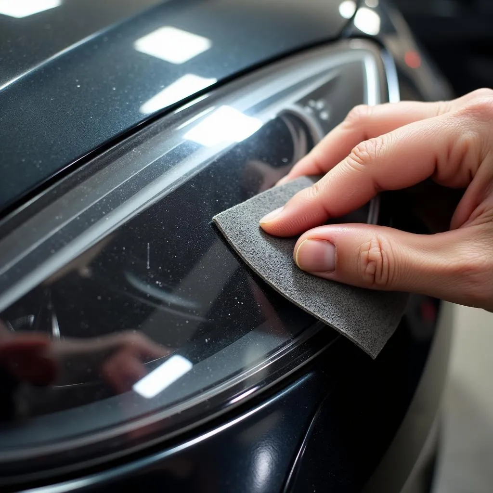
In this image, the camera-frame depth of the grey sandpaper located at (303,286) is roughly 29.6 centimeters.
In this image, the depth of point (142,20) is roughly 35.8 centimeters.
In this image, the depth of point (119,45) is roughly 34.2 centimeters.
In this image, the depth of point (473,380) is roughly 43.8 centimeters.
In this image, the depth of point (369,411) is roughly 30.1 centimeters.
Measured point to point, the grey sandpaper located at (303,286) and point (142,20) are 15.2 centimeters apart.
